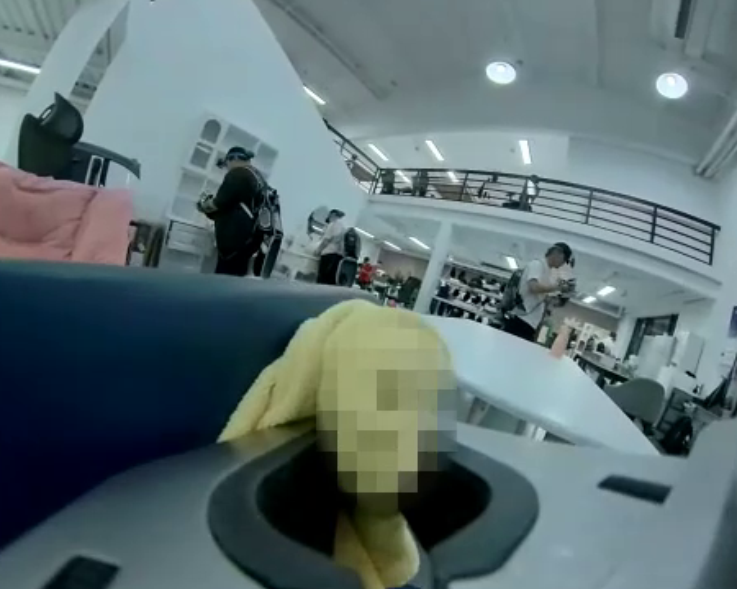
Q1. Could you estimate how far point (226, 190) is from the camera?
[A] 2.7 ft [B] 5.2 ft [C] 10.2 ft [D] 20.0 ft
A1. B

Q2. Say the depth of point (569, 130).
[A] 26.1 ft [B] 12.0 ft [C] 56.7 ft
A2. B

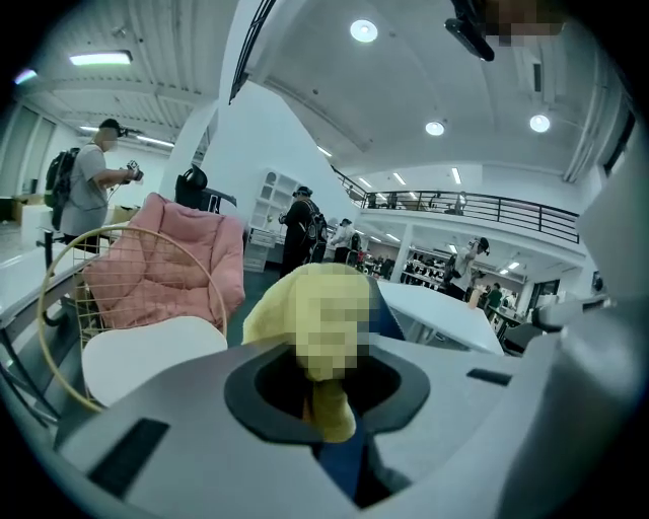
Q3. Could you estimate how far point (288, 170) is from the camera?
[A] 9.0 ft [B] 18.9 ft
A3. A

Q4. Say the depth of point (269, 134).
[A] 1.4 ft [B] 2.5 ft [C] 7.6 ft [D] 4.3 ft
A4. C

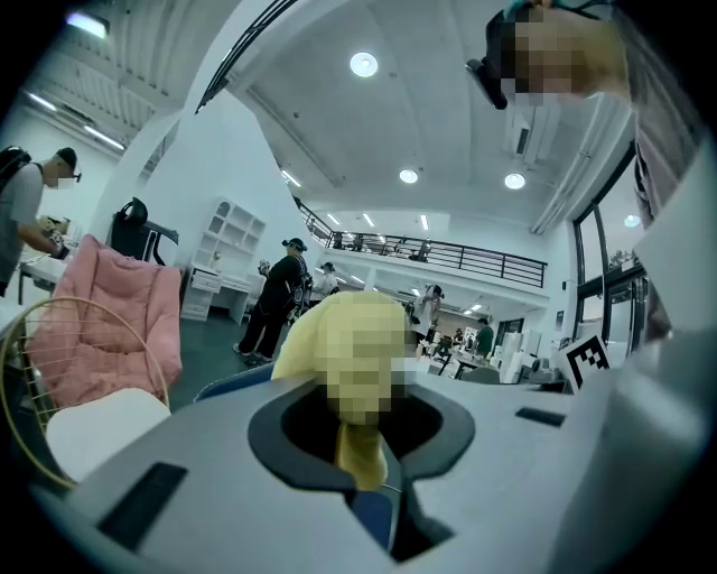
Q5. Could you estimate how far point (320, 203) is from the camera?
[A] 86.4 ft [B] 24.5 ft [C] 46.0 ft
A5. B

Q6. Say the depth of point (325, 197).
[A] 40.0 ft [B] 24.0 ft
A6. B

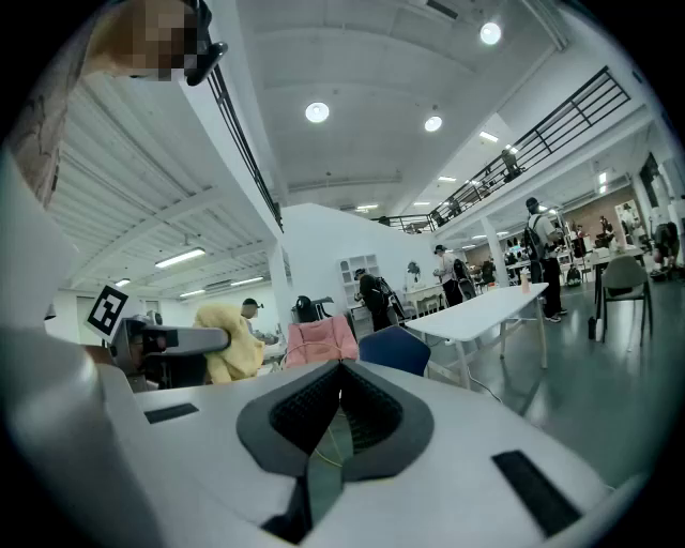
Q7. Could you estimate how far point (334, 324) is from the camera?
[A] 3.4 ft [B] 5.6 ft
A7. B

Q8. Say the depth of point (422, 274).
[A] 22.3 ft [B] 13.7 ft
A8. B

